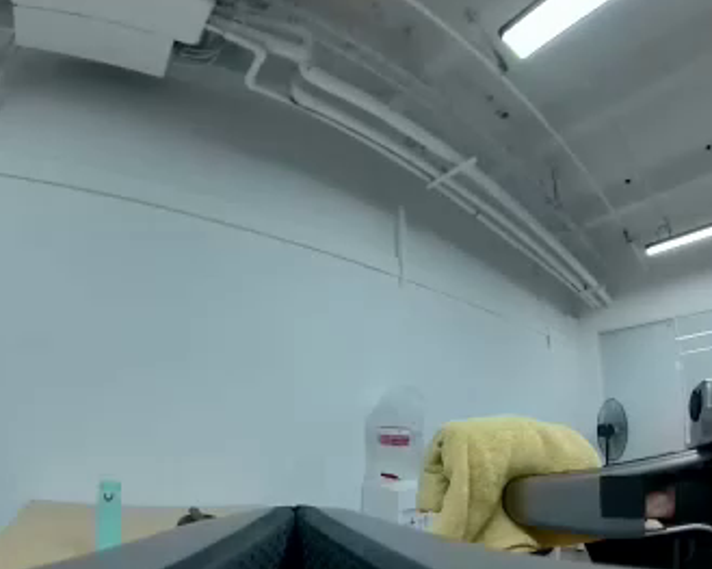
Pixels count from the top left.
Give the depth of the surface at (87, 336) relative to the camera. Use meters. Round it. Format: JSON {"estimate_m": 1.2}
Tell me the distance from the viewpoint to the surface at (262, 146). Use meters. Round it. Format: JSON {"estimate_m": 2.2}
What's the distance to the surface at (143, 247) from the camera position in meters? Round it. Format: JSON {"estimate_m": 1.5}
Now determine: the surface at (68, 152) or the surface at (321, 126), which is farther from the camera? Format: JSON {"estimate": "surface at (321, 126)"}
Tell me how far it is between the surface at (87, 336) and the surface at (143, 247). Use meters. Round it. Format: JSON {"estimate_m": 0.5}
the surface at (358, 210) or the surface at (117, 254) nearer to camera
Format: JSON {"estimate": "surface at (117, 254)"}
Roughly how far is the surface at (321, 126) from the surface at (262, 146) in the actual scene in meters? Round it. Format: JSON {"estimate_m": 0.6}
